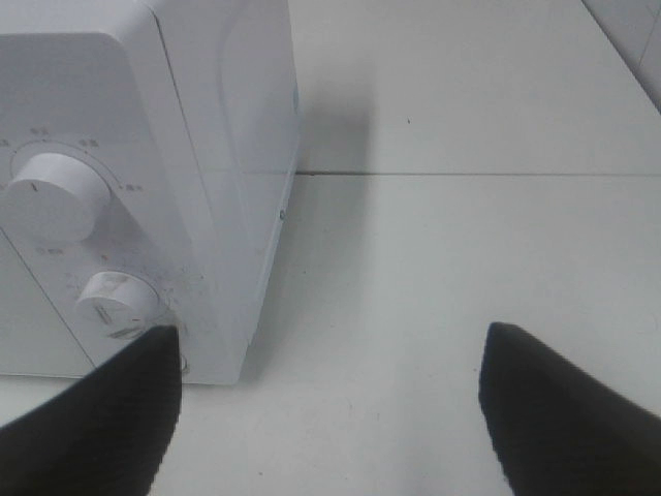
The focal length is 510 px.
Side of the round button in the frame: left.
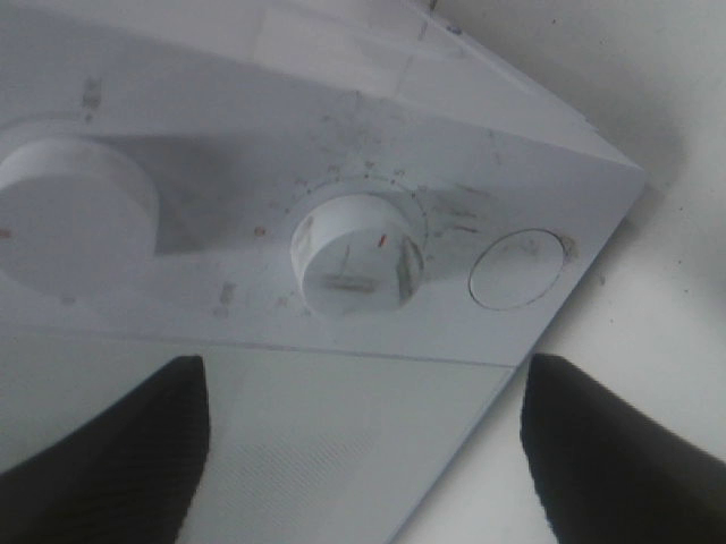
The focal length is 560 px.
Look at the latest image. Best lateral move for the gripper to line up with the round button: right.
